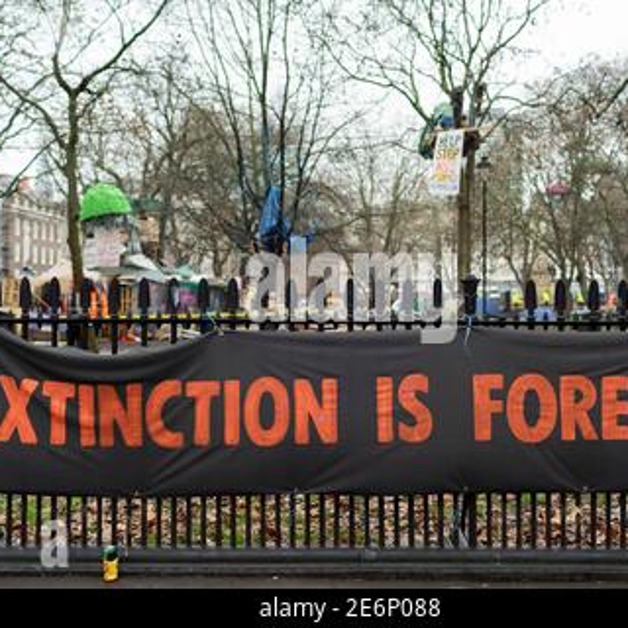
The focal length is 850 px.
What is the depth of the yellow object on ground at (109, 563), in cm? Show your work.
Endpoints: (110, 544), (110, 582)
Real size ≈ 25.0 cm
Apparent size = 582 − 544 = 38 px
Distance = focal length × real size ÷ apparent size = 850 × 25.0 ÷ 38 = 559.2 cm
